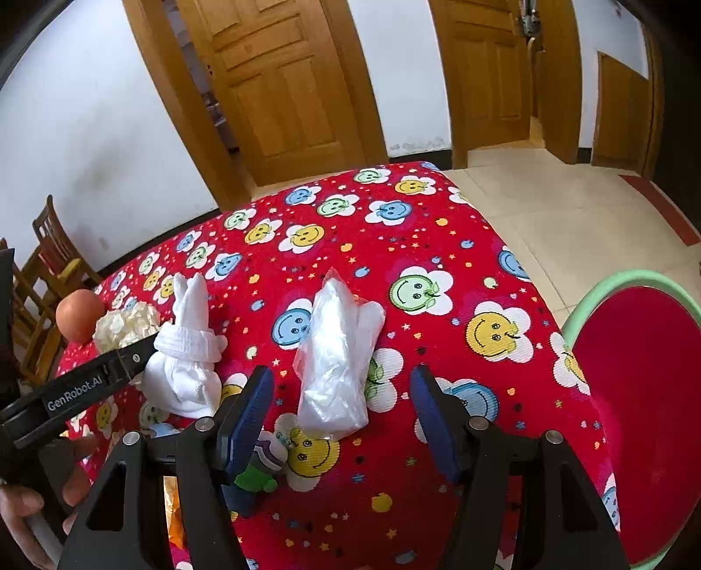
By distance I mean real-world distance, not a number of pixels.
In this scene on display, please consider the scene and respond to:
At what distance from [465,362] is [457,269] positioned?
6.2cm

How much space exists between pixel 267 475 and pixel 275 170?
5.842 feet

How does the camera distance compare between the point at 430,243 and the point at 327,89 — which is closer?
the point at 430,243

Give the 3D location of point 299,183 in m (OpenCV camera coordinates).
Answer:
(-0.281, -0.725, 1.554)

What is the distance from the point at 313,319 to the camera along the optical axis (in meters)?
0.119

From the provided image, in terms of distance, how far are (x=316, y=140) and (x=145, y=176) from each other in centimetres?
104.5

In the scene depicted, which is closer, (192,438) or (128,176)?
(192,438)

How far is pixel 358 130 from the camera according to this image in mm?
1275

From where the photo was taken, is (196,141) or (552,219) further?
(196,141)

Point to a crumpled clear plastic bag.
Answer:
(338, 364)

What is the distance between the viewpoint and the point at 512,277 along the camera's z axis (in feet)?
0.456

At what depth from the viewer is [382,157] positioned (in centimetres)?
125.2

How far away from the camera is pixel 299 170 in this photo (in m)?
1.550

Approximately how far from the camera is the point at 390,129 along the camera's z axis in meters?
1.123

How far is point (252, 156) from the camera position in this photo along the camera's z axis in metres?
1.501

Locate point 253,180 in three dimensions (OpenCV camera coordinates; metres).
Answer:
(-0.635, -0.832, 1.686)

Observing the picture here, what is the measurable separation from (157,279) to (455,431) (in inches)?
12.01

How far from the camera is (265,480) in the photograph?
0.095 m
